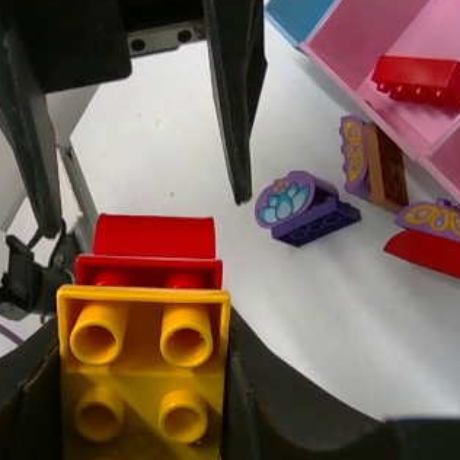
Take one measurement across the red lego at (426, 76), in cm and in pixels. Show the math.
Real size ≈ 3.0 cm
Edge pixels: (422, 103), (429, 58)
Apparent size = √((429 - 422)² + (103 - 58)²) = 46 px
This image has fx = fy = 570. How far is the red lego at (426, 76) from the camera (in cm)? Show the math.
Distance from the camera = focal length × real size / apparent size = 570 × 3.0 / 46 = 37.2 cm
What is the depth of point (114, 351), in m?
0.10
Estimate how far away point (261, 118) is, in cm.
55.5
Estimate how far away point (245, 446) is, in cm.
8.4
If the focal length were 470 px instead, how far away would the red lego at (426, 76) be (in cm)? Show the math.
Distance from the camera = focal length × real size / apparent size = 470 × 3.0 / 46 = 30.7 cm
